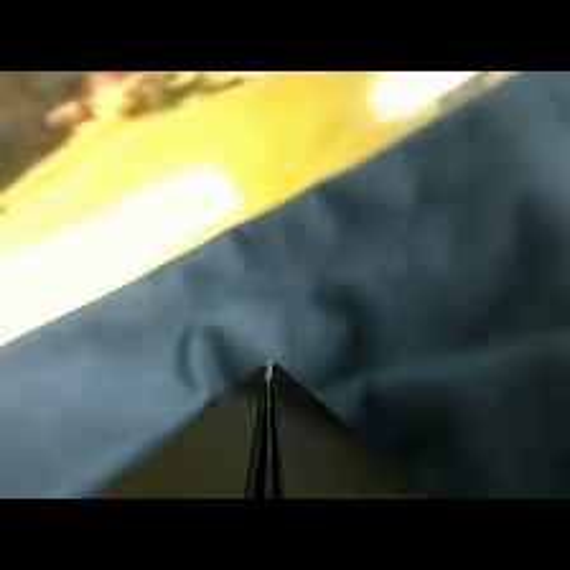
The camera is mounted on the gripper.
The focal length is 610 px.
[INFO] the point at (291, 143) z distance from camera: 269 millimeters
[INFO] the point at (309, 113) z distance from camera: 275 millimeters
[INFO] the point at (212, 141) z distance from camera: 253 millimeters
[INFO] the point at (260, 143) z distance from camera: 263 millimeters
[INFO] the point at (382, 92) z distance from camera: 292 millimeters
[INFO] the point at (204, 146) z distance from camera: 252 millimeters
